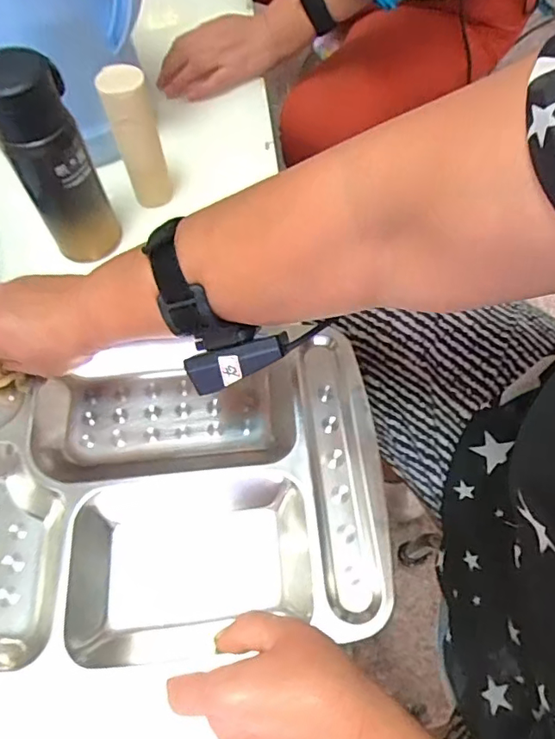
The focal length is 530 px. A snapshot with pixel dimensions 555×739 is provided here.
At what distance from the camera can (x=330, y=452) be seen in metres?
0.40

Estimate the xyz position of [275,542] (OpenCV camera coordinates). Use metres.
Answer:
(-0.002, 0.123, 0.376)

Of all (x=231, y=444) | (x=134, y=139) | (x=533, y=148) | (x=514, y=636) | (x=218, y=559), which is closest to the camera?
(x=533, y=148)

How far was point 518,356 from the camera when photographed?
1.447 feet

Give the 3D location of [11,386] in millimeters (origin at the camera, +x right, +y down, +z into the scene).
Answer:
(-212, 13, 423)

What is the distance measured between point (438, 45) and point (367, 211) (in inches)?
27.61

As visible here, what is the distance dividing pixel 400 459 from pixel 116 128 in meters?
0.40

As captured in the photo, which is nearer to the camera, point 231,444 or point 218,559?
point 218,559

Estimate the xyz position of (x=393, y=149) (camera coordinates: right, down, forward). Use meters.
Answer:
(0.054, -0.102, 0.245)

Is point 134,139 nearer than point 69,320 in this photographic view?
No

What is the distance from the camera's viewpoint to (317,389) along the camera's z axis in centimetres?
42.5

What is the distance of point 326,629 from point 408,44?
81.2 cm

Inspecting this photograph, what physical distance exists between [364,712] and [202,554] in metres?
0.15

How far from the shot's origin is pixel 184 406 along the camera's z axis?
43.7 centimetres

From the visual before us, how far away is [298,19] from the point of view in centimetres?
60.3

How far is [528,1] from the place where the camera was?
30.70 inches

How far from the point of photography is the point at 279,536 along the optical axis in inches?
14.84

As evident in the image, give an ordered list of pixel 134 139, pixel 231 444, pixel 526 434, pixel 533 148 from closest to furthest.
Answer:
1. pixel 533 148
2. pixel 526 434
3. pixel 231 444
4. pixel 134 139

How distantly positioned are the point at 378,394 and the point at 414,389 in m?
0.04

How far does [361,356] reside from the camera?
0.49 metres

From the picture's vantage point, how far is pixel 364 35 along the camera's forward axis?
0.78 m

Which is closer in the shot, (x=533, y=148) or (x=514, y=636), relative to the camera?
(x=533, y=148)

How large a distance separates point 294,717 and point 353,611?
3.08 inches
